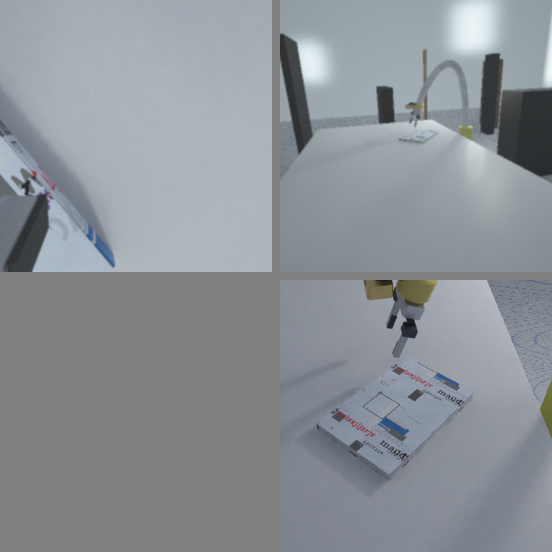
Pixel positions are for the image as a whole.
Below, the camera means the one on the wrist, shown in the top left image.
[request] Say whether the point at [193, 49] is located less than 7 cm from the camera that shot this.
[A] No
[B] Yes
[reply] A
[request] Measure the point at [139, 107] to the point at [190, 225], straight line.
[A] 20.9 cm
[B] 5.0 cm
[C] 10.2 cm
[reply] B
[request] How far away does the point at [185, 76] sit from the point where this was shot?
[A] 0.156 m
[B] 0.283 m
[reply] A
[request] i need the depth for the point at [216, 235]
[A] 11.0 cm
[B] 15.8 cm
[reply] B
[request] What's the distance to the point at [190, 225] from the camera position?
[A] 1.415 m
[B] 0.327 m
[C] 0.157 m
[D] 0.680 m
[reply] C
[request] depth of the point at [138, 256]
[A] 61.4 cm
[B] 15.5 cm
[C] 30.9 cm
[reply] B
